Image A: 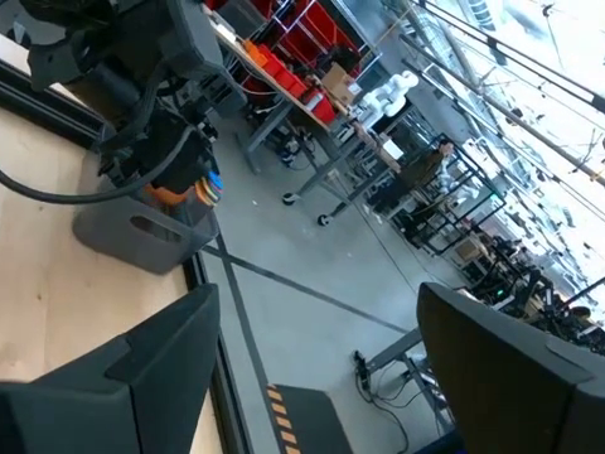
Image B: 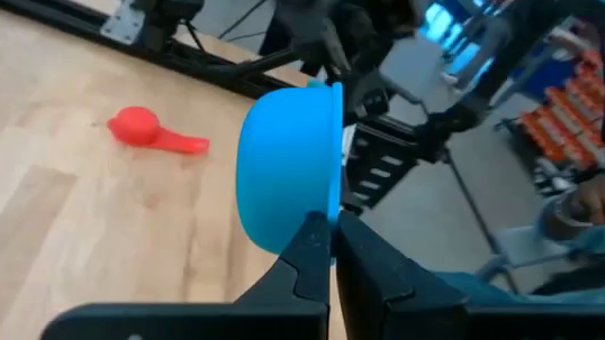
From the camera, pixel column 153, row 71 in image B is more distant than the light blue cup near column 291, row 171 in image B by 0.50 metres.
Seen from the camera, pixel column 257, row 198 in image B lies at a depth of 0.11 metres.
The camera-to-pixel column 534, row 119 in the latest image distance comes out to 3.45 metres.
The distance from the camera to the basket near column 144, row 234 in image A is 0.41 metres.
